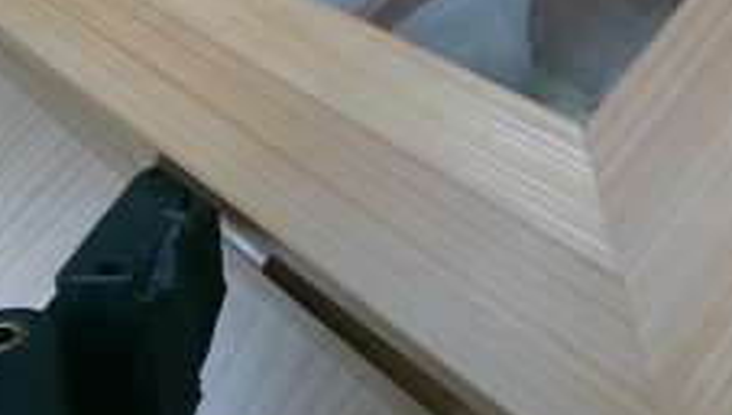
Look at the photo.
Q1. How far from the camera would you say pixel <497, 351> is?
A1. 0.067 metres.

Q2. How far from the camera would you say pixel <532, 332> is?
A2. 0.067 metres.

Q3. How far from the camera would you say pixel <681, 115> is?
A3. 0.074 metres.

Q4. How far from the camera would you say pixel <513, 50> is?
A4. 0.143 metres.

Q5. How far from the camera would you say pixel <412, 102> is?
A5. 0.081 metres.

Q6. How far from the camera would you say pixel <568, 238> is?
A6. 0.070 metres.

